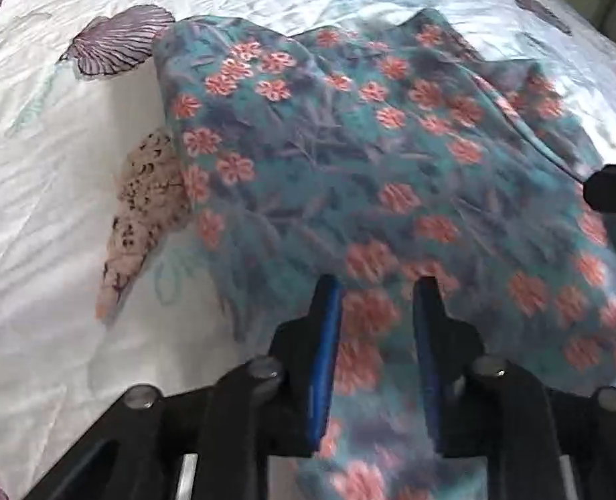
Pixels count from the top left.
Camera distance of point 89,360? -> About 17.6 cm
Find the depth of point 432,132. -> About 20.5 cm
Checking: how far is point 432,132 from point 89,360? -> About 21.1 cm
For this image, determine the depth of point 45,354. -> About 17.5 cm
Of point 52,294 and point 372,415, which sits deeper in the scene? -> Point 52,294
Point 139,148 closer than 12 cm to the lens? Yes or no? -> No
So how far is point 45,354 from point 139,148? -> About 13.5 cm
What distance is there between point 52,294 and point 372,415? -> About 17.1 cm
